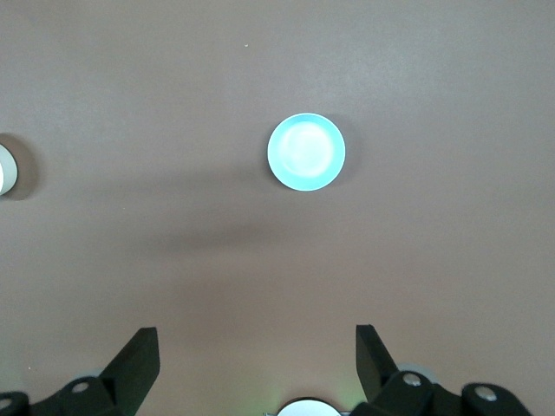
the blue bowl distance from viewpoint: 55.3 cm.
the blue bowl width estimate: 12.3 cm.
